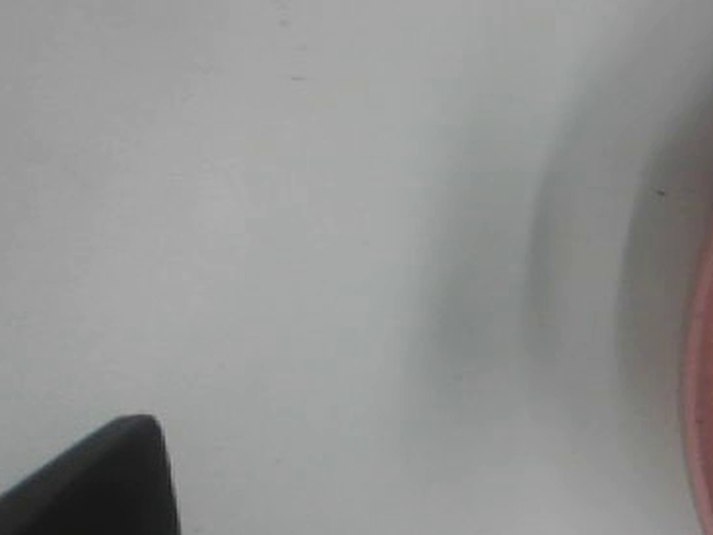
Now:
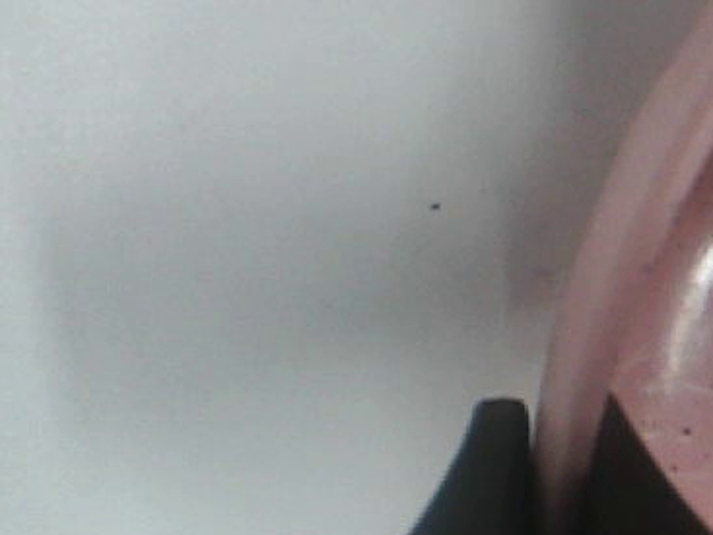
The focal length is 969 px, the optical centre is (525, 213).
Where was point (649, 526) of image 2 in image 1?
on the gripper
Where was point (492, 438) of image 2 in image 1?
on the gripper
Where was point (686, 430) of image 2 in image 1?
out of view
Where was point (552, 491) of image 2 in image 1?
on the gripper
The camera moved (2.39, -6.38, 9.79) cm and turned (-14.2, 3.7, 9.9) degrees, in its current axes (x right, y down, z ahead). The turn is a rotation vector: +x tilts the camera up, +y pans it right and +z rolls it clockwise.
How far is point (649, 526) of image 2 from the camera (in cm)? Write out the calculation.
Match in image 1: it moves with the camera, so can't triangulate
Depth ≈ 8.6 cm
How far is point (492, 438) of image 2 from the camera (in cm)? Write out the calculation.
Match in image 1: it moves with the camera, so can't triangulate
Depth ≈ 10.4 cm
